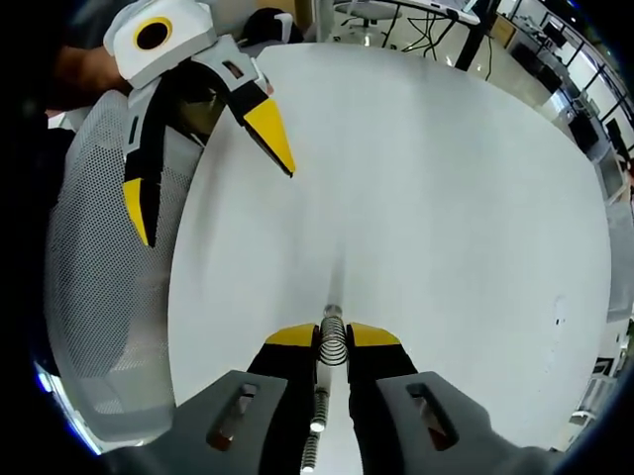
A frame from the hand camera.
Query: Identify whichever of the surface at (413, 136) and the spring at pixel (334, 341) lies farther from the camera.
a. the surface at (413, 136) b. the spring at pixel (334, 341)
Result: a
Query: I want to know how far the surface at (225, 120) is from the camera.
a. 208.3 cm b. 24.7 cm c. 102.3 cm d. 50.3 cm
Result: b
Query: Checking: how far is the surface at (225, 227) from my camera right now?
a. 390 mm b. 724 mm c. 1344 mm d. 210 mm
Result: d
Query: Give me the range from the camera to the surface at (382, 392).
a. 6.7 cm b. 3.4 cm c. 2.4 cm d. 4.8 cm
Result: d
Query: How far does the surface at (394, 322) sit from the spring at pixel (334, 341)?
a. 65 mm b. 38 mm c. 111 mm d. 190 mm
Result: c
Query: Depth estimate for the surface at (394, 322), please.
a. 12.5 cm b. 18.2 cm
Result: b
